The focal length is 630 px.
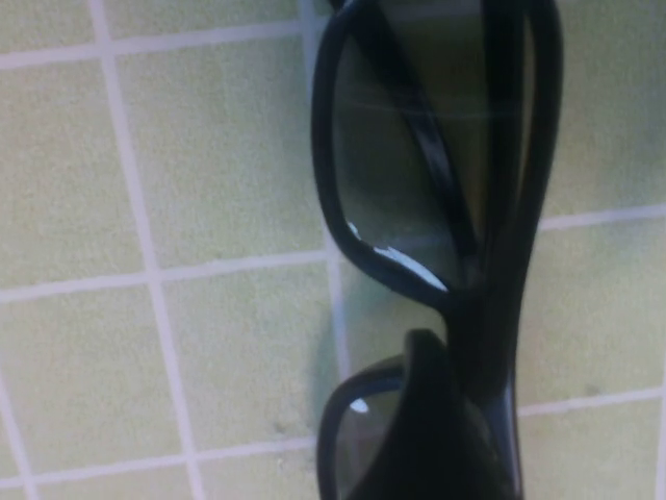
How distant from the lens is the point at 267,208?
0.142 metres

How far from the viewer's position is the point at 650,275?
0.154 meters

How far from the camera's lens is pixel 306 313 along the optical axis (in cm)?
15.0

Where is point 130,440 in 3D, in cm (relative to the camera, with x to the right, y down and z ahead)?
(-5.0, 4.4, 15.8)

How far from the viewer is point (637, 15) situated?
0.445 feet

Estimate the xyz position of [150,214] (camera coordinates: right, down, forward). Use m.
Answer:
(-0.040, -0.011, 0.141)

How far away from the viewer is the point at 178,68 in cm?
13.2

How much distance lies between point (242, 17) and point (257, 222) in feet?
0.141

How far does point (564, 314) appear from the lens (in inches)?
6.11

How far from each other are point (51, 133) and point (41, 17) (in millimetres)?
23

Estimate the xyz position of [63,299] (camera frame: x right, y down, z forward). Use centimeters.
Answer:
(-6.1, 0.8, 14.5)

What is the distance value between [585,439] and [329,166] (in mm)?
99

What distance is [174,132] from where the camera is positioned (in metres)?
0.136

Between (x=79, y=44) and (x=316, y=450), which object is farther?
(x=316, y=450)

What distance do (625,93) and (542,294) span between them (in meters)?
0.049

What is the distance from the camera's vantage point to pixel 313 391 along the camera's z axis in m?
0.157

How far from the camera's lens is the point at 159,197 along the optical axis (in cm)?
14.0

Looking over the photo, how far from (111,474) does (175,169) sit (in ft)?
0.262

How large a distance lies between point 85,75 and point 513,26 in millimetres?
88

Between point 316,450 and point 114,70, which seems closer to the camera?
point 114,70
